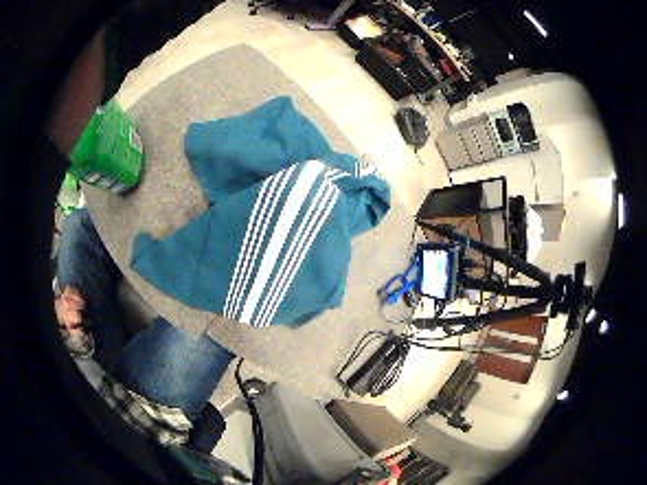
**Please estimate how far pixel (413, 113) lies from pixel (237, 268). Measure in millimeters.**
roughly 1939 millimeters

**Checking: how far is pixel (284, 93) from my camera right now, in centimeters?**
roughly 22.4 centimeters

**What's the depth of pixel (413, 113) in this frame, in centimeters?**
roughly 121.3 centimeters

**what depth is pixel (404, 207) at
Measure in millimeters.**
roughly 365 millimeters

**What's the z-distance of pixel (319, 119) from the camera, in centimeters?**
roughly 25.6 centimeters

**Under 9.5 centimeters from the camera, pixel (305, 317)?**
no

